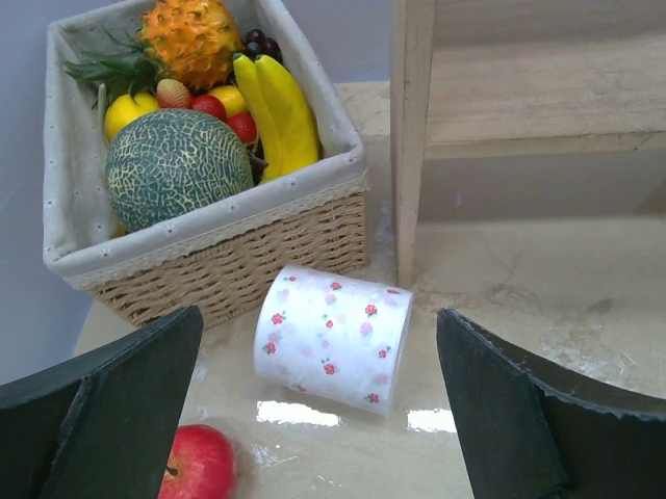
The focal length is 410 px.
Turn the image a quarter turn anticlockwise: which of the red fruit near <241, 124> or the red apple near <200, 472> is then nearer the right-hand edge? the red apple
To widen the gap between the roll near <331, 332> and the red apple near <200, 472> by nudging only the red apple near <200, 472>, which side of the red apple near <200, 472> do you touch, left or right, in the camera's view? right
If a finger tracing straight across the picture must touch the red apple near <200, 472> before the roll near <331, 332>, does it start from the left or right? left
